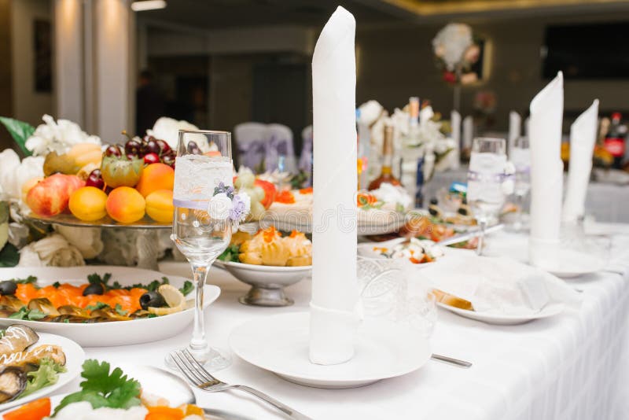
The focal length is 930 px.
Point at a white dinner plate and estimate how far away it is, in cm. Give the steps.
Pixel: (297, 367)
Edge pixels: (229, 344), (429, 358)
Size in pixels = sqrt((429 - 229)^2 + (358 - 344)^2) = 200 px
Physical size: about 17.5 cm
Distance from the camera = focal length * physical size / size in pixels = 930 * 17.5 / 200 = 81.4 cm
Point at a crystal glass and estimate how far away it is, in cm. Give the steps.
Pixel: (200, 222)
Edge pixels: (200, 132), (209, 368)
Size in pixels = sqrt((209 - 200)^2 + (368 - 132)^2) = 236 px
Physical size: about 20.2 cm
Distance from the camera = focal length * physical size / size in pixels = 930 * 20.2 / 236 = 79.6 cm
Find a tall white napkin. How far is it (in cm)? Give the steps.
Pixel: (335, 195)
Edge pixels: (332, 362), (338, 9)
Size in pixels = sqrt((338 - 332)^2 + (362 - 9)^2) = 353 px
Physical size: about 29.8 cm
Distance from the camera = focal length * physical size / size in pixels = 930 * 29.8 / 353 = 78.5 cm
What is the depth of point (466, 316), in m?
0.988
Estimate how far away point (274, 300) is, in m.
1.015
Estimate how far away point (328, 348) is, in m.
0.783
